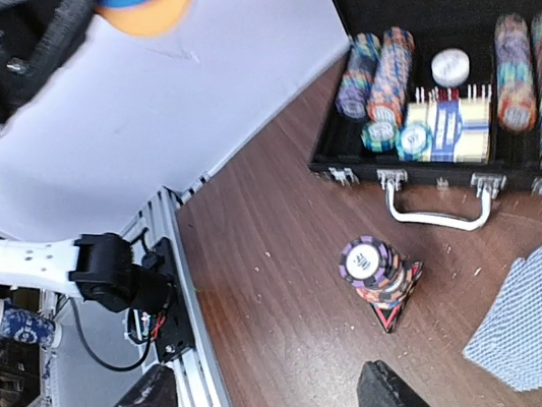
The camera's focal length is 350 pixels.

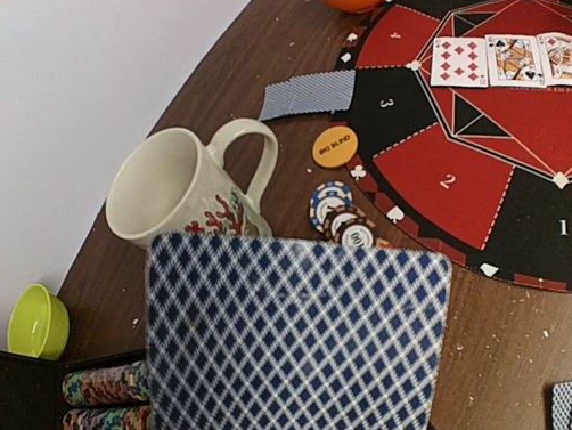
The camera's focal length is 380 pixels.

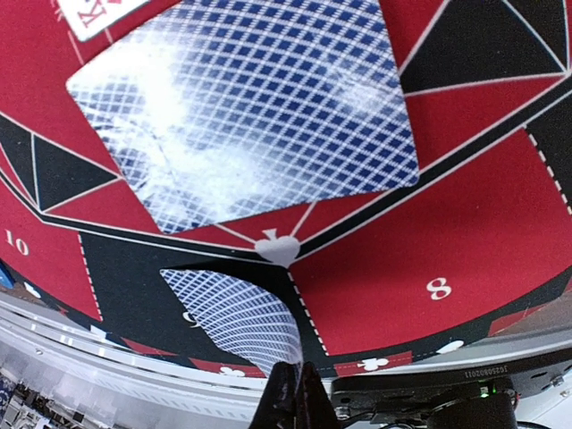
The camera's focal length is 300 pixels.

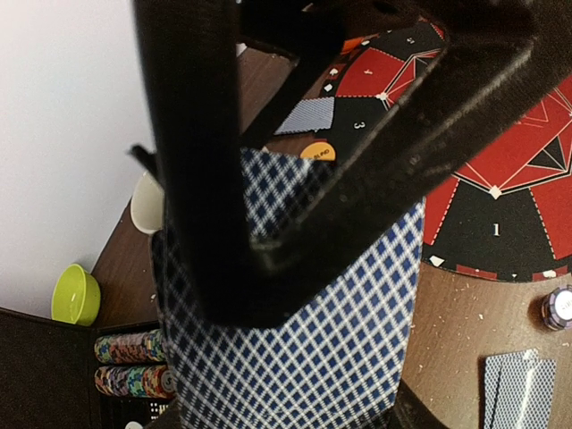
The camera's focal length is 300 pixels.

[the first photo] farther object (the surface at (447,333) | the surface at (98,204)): The surface at (98,204).
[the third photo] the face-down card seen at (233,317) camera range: 11.7 centimeters.
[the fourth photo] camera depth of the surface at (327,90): 42.8 centimeters.
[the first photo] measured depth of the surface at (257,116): 59.7 centimeters.
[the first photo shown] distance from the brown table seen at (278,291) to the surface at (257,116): 33.6 centimeters.
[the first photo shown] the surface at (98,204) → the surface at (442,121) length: 57.7 centimeters.
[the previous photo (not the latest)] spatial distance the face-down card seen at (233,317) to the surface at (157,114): 8.2 centimeters.
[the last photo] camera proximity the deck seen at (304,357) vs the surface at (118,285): The deck seen at (304,357).
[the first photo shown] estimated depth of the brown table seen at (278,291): 37.6 centimeters.
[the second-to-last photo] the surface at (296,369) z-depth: 8.5 centimeters.
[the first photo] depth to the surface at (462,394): 22.0 centimeters.
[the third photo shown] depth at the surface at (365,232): 9.3 centimeters.
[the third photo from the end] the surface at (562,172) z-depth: 27.5 centimeters.
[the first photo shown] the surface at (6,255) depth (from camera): 34.3 centimeters.
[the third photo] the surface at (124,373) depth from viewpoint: 20.7 centimeters.
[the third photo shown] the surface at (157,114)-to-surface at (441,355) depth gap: 7.1 centimeters.
